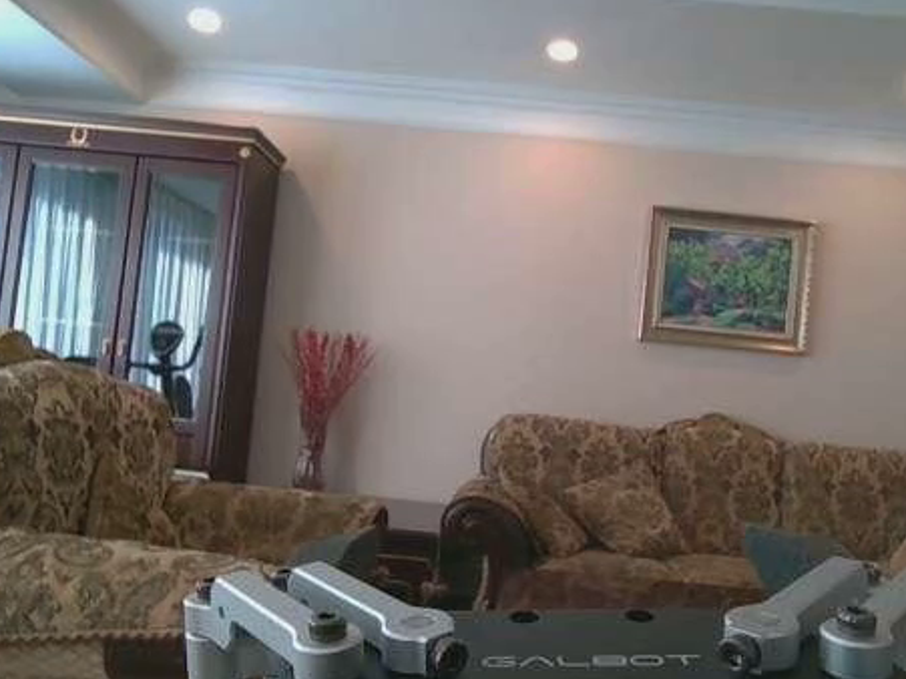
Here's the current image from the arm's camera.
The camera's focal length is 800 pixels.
1. The framed landscape painting: how wide?
Around 0.79m, I'd say.
2. Give the depth of the framed landscape painting relative to the camera.
The depth is 3.79m.
